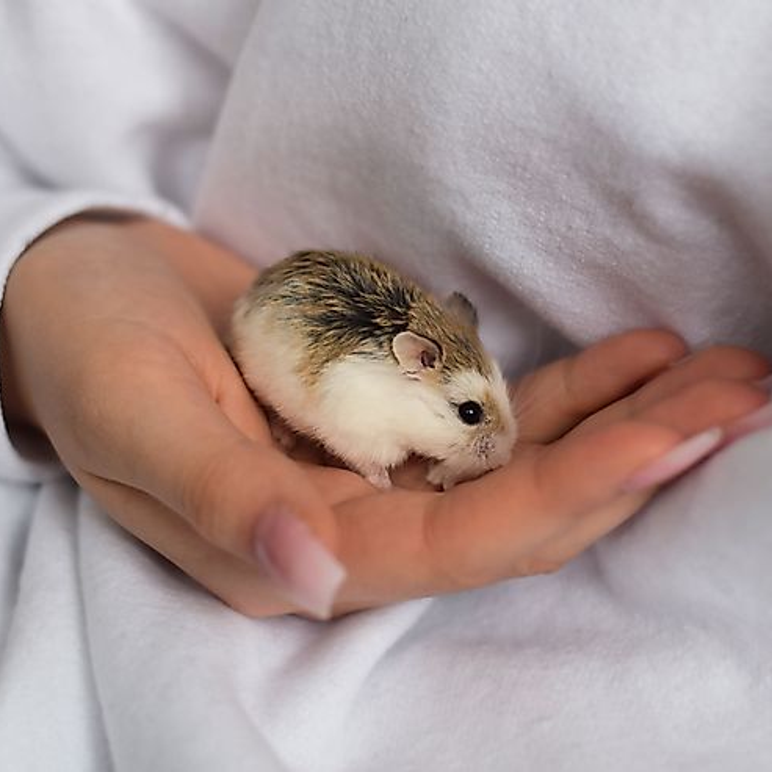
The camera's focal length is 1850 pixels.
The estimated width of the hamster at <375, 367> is 0.041 m.
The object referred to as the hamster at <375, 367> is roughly 0.068 m long.
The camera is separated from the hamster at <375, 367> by 0.412 m.
